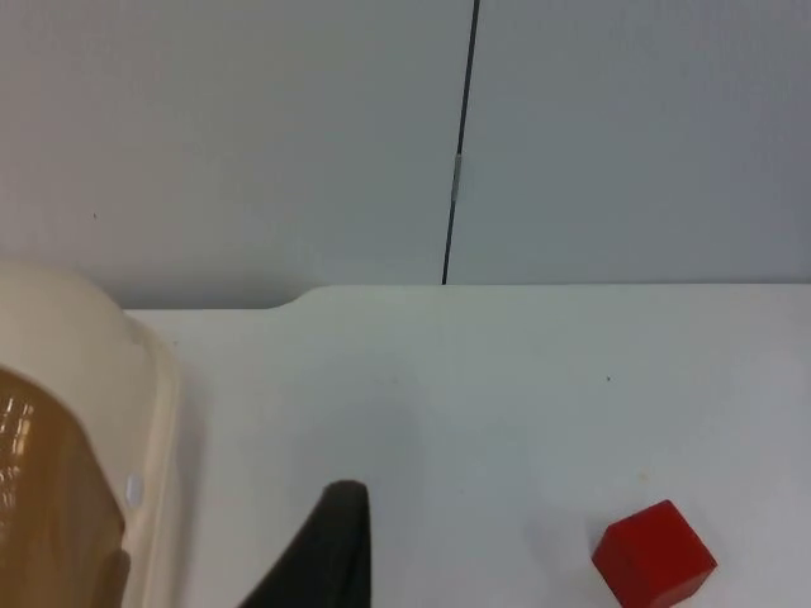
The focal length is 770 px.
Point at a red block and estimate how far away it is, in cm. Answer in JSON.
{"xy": [654, 552], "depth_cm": 47.6}
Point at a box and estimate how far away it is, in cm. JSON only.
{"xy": [140, 418], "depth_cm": 40.3}
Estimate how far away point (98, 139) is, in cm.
56.5
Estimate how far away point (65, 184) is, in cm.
59.5
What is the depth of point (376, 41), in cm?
51.2
